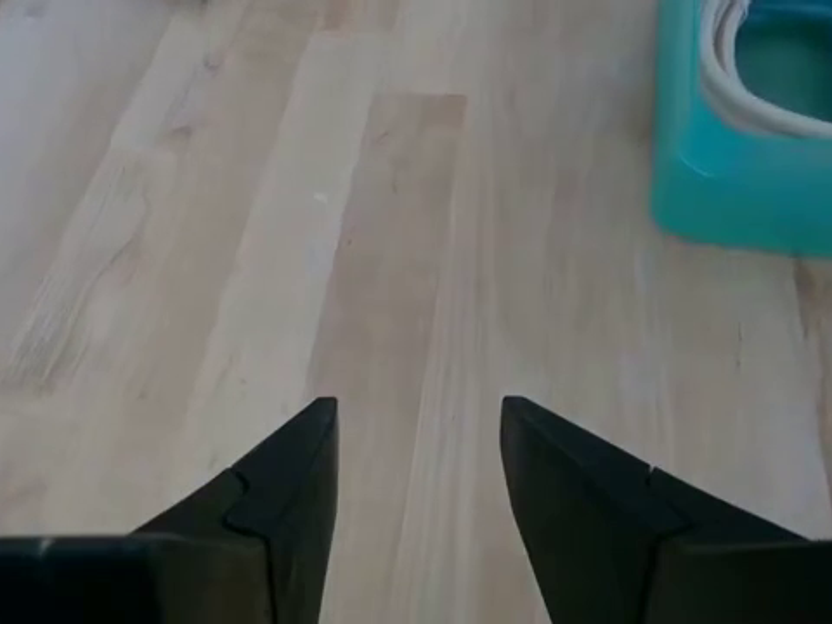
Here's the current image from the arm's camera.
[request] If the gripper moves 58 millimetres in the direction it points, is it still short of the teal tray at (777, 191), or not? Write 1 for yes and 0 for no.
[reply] 1
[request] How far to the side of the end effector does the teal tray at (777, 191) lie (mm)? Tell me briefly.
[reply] Best guess: 137 millimetres to the right.
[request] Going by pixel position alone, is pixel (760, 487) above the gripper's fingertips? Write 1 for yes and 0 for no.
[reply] 0.
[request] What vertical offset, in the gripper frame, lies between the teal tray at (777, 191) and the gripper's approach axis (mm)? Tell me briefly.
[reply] 30 millimetres up in the tool frame.
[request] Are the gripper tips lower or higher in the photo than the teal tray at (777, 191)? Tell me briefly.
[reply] The gripper tips are lower in the photo.
